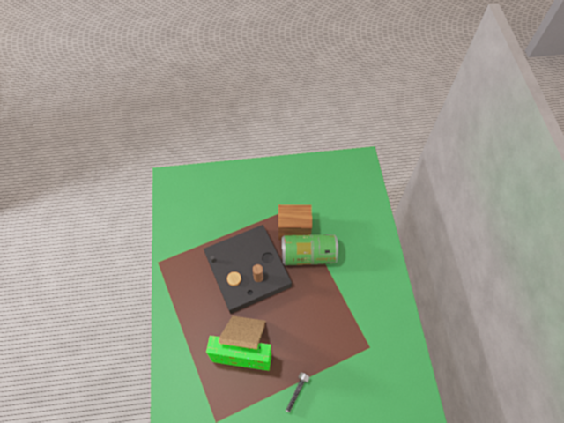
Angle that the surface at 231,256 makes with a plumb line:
90 deg
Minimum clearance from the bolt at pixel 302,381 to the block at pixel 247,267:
17.6 cm
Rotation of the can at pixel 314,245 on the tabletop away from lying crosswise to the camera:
2 deg
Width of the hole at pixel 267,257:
2.8 cm
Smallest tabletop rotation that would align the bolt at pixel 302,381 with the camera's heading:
28 deg
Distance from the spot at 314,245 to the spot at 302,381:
28.3 cm
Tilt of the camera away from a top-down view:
28 deg
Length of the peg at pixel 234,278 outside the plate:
1.0 cm
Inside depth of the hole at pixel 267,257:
0.8 cm
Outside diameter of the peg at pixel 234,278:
2.9 cm
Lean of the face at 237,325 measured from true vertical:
33 deg
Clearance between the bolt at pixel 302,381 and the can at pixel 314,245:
23.0 cm
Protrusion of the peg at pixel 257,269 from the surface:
5.2 cm
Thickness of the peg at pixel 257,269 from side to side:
2.0 cm
